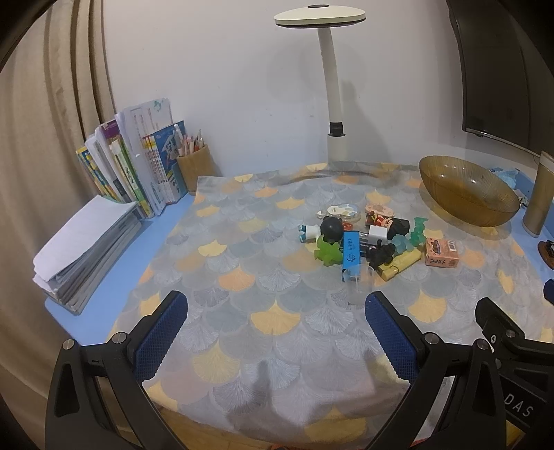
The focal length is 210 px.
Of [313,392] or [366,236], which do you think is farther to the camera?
[366,236]

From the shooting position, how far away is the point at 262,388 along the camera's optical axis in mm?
170

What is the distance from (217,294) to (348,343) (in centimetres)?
18.2

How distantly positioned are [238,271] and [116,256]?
0.313m

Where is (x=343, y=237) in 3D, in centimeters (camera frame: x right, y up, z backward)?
(10.2, -0.9, -30.2)

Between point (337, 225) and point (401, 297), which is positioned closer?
point (401, 297)

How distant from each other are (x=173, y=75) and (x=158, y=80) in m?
0.061

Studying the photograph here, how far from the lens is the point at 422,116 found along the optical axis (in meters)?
0.408

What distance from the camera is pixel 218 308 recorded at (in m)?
0.258

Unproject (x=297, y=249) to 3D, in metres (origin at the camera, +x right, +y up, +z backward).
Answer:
(0.035, -0.028, -0.329)

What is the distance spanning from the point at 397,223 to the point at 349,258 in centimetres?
10.8

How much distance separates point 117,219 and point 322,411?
49.8 cm

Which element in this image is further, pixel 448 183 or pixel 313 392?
pixel 448 183

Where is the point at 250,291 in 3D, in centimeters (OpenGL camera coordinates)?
(-3.2, -8.1, -27.4)

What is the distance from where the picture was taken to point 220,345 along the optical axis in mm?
215

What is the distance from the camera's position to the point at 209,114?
0.516 metres

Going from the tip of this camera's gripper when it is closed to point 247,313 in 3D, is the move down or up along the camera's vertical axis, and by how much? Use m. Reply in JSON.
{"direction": "down", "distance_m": 0.067}

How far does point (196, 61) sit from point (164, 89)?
0.134 metres

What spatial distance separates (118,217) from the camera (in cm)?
38.5

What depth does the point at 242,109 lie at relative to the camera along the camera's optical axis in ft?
1.636

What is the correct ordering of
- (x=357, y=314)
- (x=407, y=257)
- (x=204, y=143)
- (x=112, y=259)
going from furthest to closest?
(x=204, y=143)
(x=112, y=259)
(x=407, y=257)
(x=357, y=314)

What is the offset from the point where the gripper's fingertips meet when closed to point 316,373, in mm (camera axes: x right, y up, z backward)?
(42, -107, -45)

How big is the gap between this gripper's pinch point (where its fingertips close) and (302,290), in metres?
0.144

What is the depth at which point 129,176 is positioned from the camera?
1.385 feet

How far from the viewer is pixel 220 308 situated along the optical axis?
258 mm

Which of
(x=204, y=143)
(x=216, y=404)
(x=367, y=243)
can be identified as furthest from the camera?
(x=204, y=143)

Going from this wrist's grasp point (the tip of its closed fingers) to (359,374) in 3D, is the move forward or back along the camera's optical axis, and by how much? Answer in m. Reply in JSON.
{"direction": "forward", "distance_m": 0.034}
